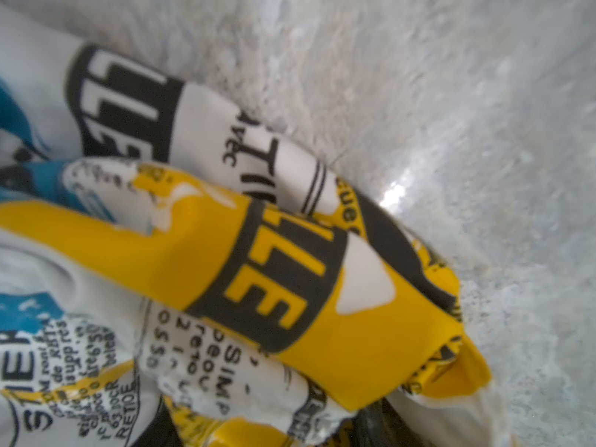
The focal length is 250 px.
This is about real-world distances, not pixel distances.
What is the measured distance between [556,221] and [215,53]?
9.5 cm

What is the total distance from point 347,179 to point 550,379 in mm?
107

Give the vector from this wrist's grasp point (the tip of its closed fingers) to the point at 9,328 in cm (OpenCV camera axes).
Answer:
(-6.2, -3.2, -3.6)

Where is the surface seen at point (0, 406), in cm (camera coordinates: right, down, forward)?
(-9.6, 5.5, 6.8)

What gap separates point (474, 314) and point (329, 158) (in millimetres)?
69

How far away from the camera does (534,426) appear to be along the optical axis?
0.110 metres

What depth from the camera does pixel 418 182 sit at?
69mm

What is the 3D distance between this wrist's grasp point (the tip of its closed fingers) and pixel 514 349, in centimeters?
8.7

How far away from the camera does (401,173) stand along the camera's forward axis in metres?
0.068

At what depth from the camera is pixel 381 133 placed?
64 millimetres

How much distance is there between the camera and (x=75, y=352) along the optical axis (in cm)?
5.8

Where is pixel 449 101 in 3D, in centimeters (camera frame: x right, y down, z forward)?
(3.3, -2.5, 6.2)

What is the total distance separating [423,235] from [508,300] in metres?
0.038

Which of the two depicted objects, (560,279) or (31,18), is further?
(560,279)

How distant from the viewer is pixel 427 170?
0.224 feet

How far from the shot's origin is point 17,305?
52 millimetres

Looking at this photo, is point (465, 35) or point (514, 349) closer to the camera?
point (465, 35)

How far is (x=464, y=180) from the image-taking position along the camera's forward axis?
2.73 inches

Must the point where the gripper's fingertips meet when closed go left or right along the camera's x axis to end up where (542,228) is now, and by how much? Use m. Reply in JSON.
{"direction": "right", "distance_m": 0.077}

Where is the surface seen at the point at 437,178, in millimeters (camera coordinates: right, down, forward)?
(35, -10, 69)

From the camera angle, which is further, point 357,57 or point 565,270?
point 565,270

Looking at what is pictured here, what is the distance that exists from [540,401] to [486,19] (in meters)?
0.126

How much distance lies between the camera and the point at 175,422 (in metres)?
0.056

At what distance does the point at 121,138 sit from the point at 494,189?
0.092 metres
